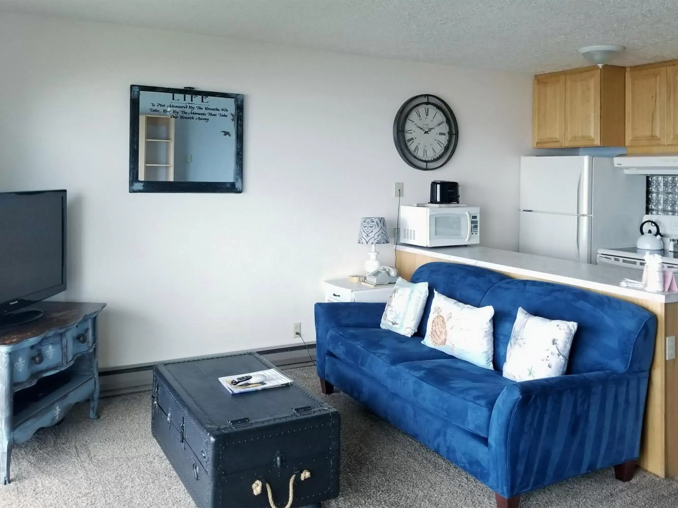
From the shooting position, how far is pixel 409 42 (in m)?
4.27

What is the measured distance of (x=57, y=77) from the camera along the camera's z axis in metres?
3.82

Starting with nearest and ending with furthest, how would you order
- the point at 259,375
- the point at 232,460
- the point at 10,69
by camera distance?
the point at 232,460, the point at 259,375, the point at 10,69

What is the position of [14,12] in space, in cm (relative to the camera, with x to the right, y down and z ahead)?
(-188, -141, 368)

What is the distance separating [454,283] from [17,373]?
7.88 feet

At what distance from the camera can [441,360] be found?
3242 millimetres

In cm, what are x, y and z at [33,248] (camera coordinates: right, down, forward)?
(-164, -3, 340)

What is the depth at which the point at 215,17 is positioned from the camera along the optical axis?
373 centimetres

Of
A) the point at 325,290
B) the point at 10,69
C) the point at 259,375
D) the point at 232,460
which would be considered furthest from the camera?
the point at 325,290

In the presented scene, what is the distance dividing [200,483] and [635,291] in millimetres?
2096

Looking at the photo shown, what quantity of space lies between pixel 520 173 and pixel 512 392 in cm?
348

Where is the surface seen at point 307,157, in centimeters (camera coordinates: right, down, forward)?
(-23, -71, 461)

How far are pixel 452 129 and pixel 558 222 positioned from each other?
1.17m

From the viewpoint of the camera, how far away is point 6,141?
372cm

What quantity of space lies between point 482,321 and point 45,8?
9.86ft

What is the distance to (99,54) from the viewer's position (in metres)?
3.91

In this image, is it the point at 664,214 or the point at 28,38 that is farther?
the point at 664,214

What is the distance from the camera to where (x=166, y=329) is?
4262 mm

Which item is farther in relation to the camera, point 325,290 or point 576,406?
point 325,290

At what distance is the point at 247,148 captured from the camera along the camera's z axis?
4386 millimetres

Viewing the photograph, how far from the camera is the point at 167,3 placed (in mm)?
3477

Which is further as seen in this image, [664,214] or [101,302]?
[664,214]

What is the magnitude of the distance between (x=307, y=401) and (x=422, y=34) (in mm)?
2557
